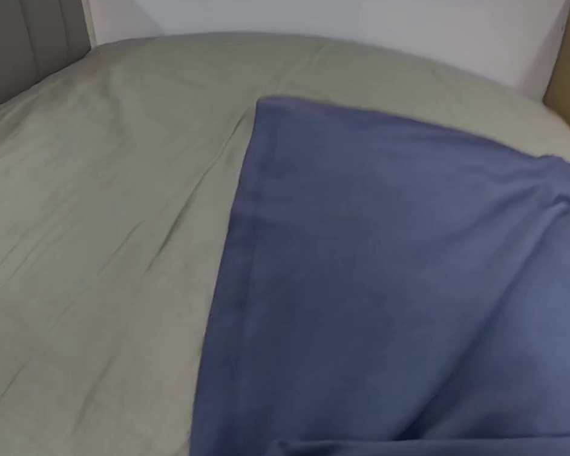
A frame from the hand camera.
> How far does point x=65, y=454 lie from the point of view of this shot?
10.9 cm.
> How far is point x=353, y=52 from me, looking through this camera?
79.4 cm.
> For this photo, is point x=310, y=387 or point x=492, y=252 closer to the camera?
Point x=310, y=387.
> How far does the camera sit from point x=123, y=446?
11.9 cm.
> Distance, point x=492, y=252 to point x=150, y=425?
27.3 cm.
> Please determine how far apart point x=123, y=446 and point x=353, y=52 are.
89.6 cm.
